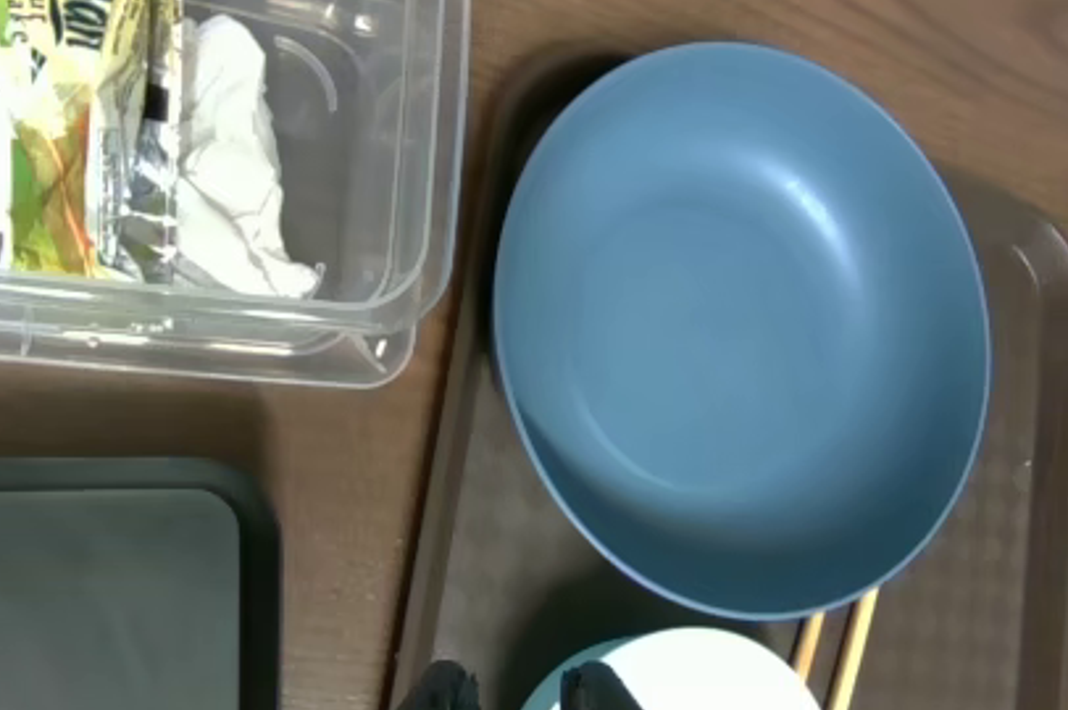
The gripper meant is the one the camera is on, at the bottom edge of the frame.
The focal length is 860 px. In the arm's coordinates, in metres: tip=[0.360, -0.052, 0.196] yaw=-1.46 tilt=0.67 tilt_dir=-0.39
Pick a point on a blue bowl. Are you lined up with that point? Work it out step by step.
Blue bowl: at (743, 322)
Where the gripper would land if lowered vertically: (291, 570)
Offset right in the image ≈ 0.174 m
Offset up in the image ≈ 0.097 m
Image right, in the arm's axes = (cos(yaw), sin(yaw)) = (cos(-1.46), sin(-1.46)) = (0.111, -0.994)
Image up, in the arm's axes = (-sin(yaw), cos(yaw)) = (0.994, 0.111)
Move = offset right · image right + offset up · image up = 0.174 · (0.111, -0.994) + 0.097 · (0.994, 0.111) = (0.116, -0.162) m
Target = tip + move = (0.360, -0.052) + (0.116, -0.162) = (0.476, -0.214) m
Length of the move = √(0.116² + (-0.162)²) = 0.199 m
Lined up (within 0.02 m)? 0.199 ≥ 0.02, so no
